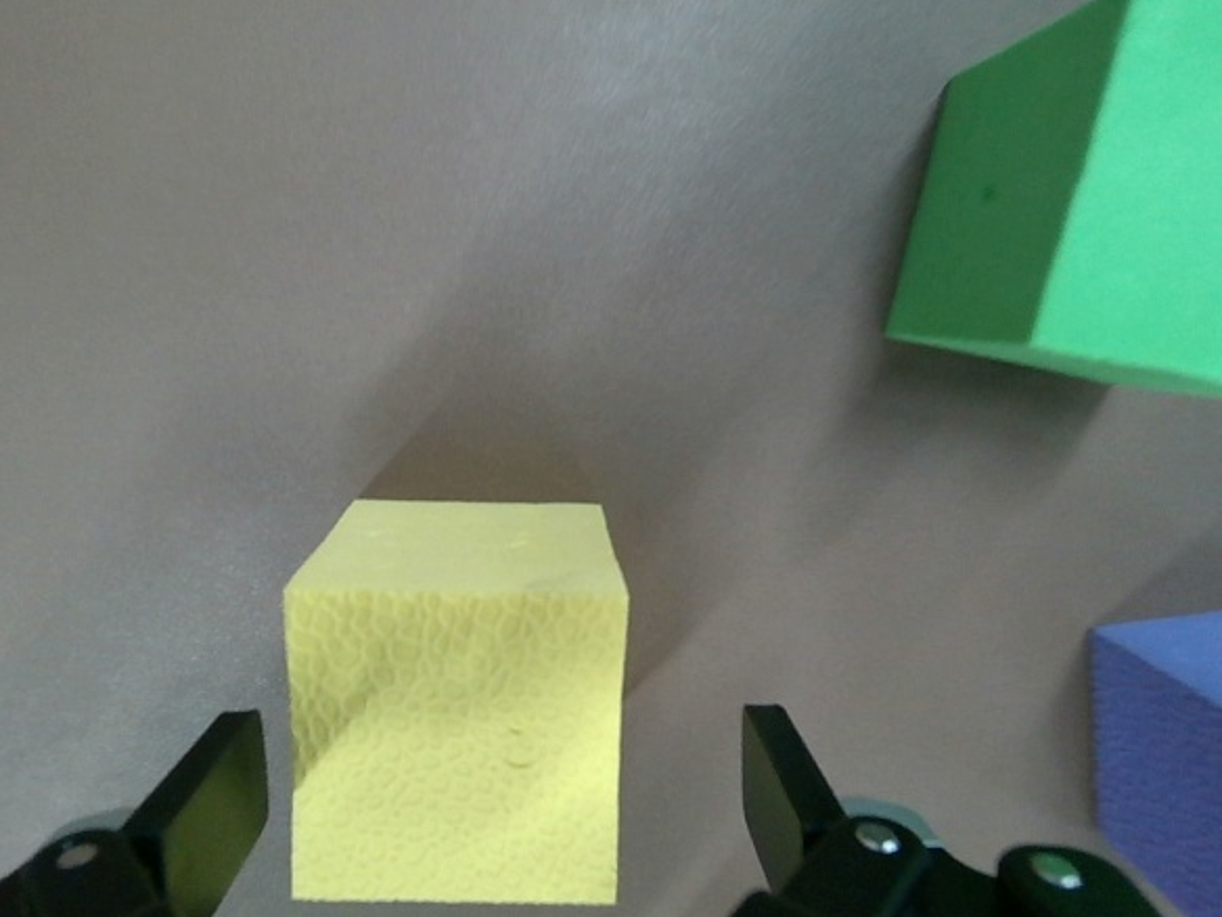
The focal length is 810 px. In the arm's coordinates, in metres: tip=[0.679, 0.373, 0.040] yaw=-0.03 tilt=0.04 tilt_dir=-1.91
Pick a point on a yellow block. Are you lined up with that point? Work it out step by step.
Yellow block: pixel (457, 629)
Spot straight below the gripper: (503, 723)
Error right in the image ≈ -0.006 m
Error up in the image ≈ 0.029 m
Image right, in the arm's axes = (cos(yaw), sin(yaw)) = (cos(-0.03), sin(-0.03)) = (1.000, -0.030)
Image up, in the arm's axes = (-sin(yaw), cos(yaw)) = (0.030, 1.000)
Move = error right · image right + error up · image up = -0.006 · (1.000, -0.030) + 0.029 · (0.030, 1.000) = (-0.005, 0.029) m
New position = tip + move = (0.679, 0.373) + (-0.005, 0.029) = (0.674, 0.402) m
Length of the move = √((-0.005)² + 0.029²) = 0.029 m
Lined up (within 0.02 m)? 0.029 ≥ 0.02, so no
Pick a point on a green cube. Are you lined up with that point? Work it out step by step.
Green cube: pixel (1066, 235)
Spot straight below the gripper: (503, 723)
Error right in the image ≈ 0.097 m
Error up in the image ≈ 0.093 m
Image right, in the arm's axes = (cos(yaw), sin(yaw)) = (cos(-0.03), sin(-0.03)) = (1.000, -0.030)
Image up, in the arm's axes = (-sin(yaw), cos(yaw)) = (0.030, 1.000)
Move = error right · image right + error up · image up = 0.097 · (1.000, -0.030) + 0.093 · (0.030, 1.000) = (0.100, 0.090) m
New position = tip + move = (0.679, 0.373) + (0.100, 0.090) = (0.779, 0.463) m
Length of the move = √(0.100² + 0.090²) = 0.135 m
Lined up (within 0.02 m)? 0.135 ≥ 0.02, so no
